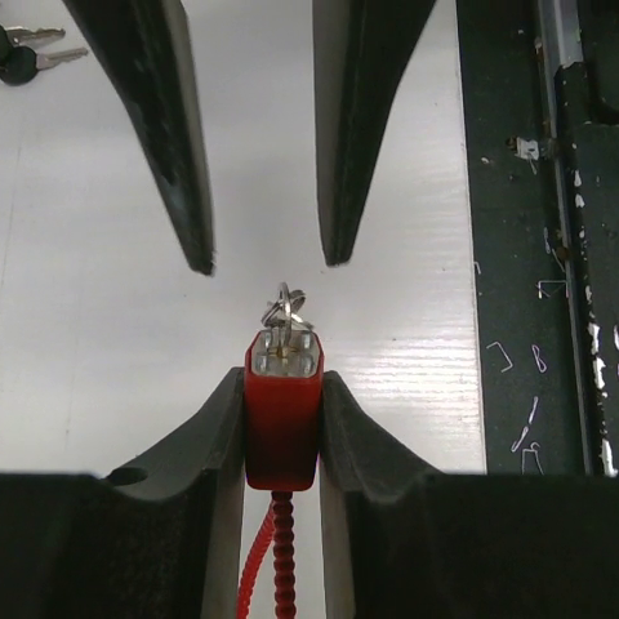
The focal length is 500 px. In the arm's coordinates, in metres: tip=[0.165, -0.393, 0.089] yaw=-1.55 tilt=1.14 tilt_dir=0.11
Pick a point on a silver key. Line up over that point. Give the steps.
Silver key: pixel (284, 310)
Spot straight below the gripper: (283, 378)
Gap right in the image ≈ 0.005 m
Gap up in the image ≈ 0.014 m
Image right, in the arm's axes = (cos(yaw), sin(yaw)) = (cos(-1.55), sin(-1.55)) = (0.021, -1.000)
Image up, in the arm's axes = (-sin(yaw), cos(yaw)) = (1.000, 0.021)
Move = gap right * image right + gap up * image up = 0.005 * (0.021, -1.000) + 0.014 * (1.000, 0.021) = (0.014, -0.005) m
Target = tip + move = (0.165, -0.393) + (0.014, -0.005) = (0.179, -0.398) m
Distance to move = sqrt(0.014^2 + (-0.005)^2) = 0.015 m
Lined up to begin with (within 0.02 m)? 0.015 < 0.02, so yes
